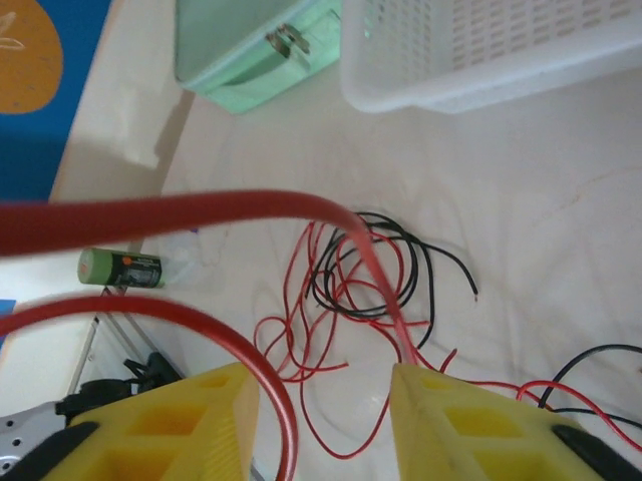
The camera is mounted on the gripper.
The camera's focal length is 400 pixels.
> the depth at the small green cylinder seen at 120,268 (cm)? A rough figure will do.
About 53cm.
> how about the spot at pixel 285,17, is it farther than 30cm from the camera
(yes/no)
Yes.
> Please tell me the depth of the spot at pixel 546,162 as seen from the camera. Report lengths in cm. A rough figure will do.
About 29cm.
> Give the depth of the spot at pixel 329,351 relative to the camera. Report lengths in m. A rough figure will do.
About 0.38m.
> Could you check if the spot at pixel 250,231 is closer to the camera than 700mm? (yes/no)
Yes.
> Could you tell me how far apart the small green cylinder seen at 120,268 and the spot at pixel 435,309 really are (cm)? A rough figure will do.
About 42cm.
